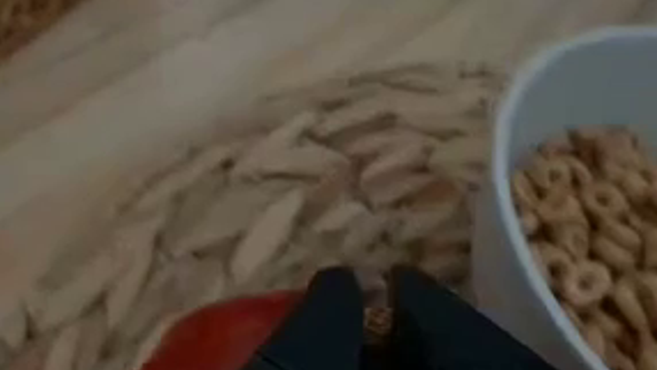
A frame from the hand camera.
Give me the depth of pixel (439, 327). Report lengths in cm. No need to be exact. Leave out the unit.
8
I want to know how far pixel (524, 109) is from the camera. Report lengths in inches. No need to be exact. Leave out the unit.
8
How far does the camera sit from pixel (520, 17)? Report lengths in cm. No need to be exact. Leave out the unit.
36
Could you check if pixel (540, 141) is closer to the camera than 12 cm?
No
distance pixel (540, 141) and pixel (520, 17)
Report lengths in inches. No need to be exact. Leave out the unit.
6
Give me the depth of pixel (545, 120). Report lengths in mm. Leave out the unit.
218
